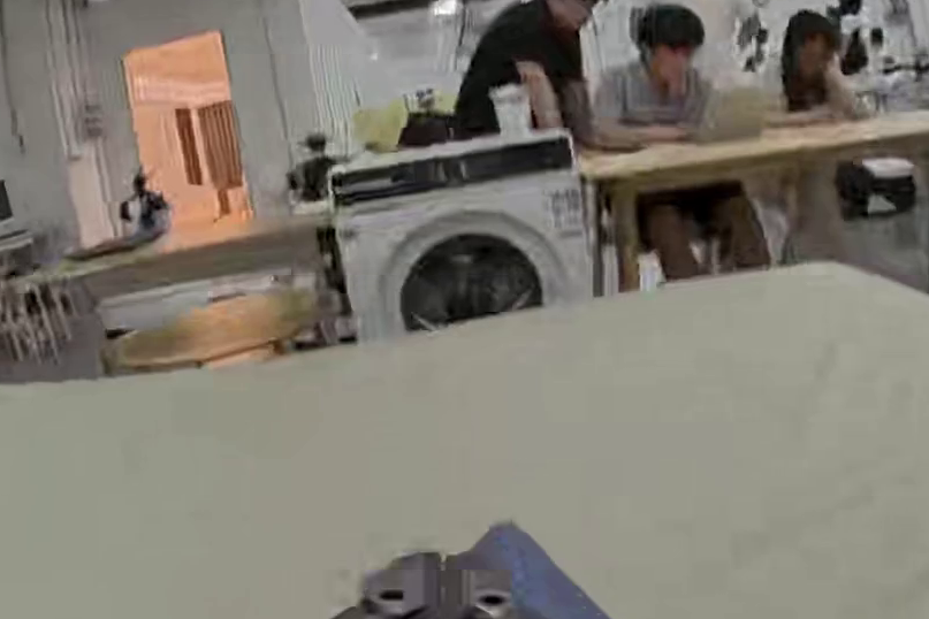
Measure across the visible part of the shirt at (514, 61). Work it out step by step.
Actual size ≈ 46.5 cm
Opposite edges: (457, 95), (570, 30)
Apparent size = √((570 - 457)² + (95 - 30)²) = 130 px
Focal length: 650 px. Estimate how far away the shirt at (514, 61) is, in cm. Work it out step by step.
Depth = focal length · actual size / apparent size = 650 · 46.5 / 130 = 232.5 cm
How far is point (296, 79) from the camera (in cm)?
624.7
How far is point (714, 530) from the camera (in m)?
0.439
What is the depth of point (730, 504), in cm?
46.6
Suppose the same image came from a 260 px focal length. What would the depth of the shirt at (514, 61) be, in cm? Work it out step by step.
Depth = focal length · actual size / apparent size = 260 · 46.5 / 130 = 93.0 cm
